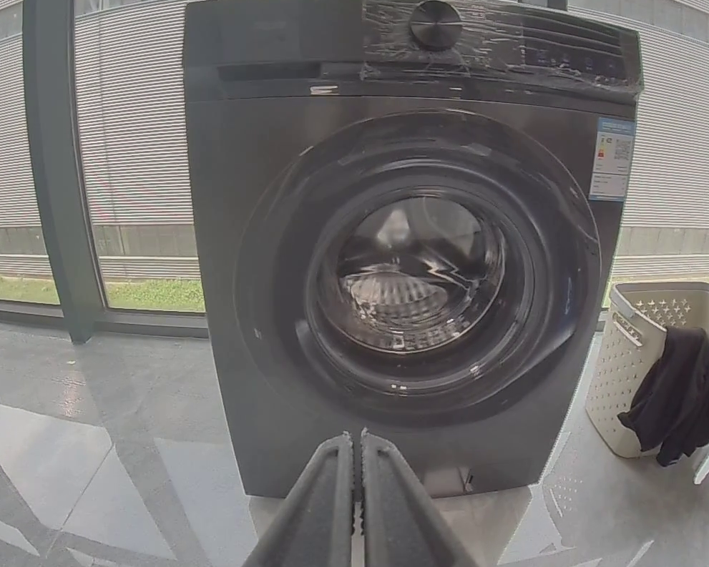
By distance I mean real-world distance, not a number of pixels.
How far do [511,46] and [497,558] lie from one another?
2.571ft

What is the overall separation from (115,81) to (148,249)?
0.56 metres

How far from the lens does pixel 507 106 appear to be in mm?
382

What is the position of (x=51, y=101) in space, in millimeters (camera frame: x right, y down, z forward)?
(-911, -521, 830)

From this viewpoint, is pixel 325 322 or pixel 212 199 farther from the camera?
pixel 325 322

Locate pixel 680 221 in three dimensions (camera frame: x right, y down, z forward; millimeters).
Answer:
(1262, -208, 1144)

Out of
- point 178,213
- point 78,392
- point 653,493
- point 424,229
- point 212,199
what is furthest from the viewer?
point 178,213

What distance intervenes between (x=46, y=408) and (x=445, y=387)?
3.343ft

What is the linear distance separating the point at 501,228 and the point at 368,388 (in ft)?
0.97

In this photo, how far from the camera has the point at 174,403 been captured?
908 millimetres

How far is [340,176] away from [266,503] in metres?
0.63

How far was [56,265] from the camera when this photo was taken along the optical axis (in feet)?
3.25

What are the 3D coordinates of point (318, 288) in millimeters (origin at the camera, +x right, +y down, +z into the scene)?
(-48, 7, 489)

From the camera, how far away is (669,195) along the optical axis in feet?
3.61

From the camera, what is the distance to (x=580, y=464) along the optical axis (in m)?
0.72

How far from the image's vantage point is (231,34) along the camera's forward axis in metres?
0.34

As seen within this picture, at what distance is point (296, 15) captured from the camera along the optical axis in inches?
13.32

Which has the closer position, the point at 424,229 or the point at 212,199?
the point at 212,199

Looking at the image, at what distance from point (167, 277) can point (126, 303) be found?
21.4 cm

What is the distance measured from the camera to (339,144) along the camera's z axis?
395 mm

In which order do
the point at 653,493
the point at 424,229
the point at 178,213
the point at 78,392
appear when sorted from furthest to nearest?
the point at 178,213 > the point at 78,392 > the point at 653,493 > the point at 424,229

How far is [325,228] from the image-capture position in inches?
17.54
